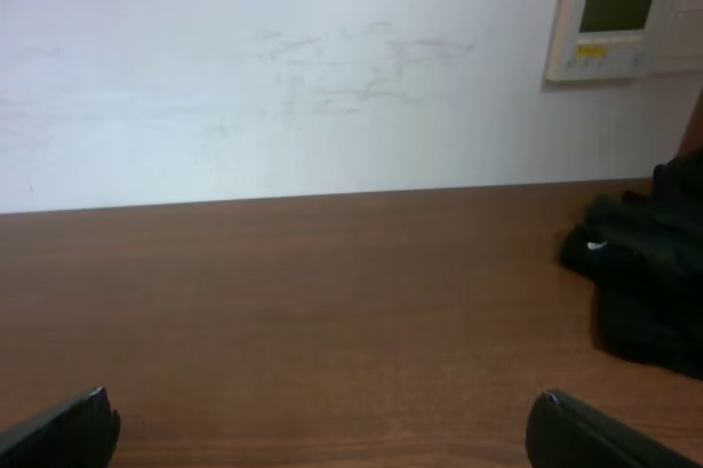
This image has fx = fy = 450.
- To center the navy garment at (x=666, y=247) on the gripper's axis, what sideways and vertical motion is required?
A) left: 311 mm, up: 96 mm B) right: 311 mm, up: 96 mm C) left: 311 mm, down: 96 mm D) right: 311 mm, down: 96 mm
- D) right: 311 mm, down: 96 mm
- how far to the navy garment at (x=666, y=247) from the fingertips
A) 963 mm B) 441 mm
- B) 441 mm
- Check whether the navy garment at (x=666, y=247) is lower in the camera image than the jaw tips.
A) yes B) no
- B) no
